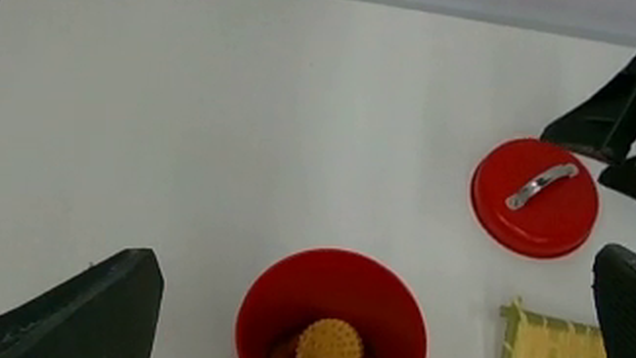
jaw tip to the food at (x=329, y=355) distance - 379 mm
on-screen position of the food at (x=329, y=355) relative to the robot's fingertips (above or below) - below
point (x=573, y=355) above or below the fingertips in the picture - below
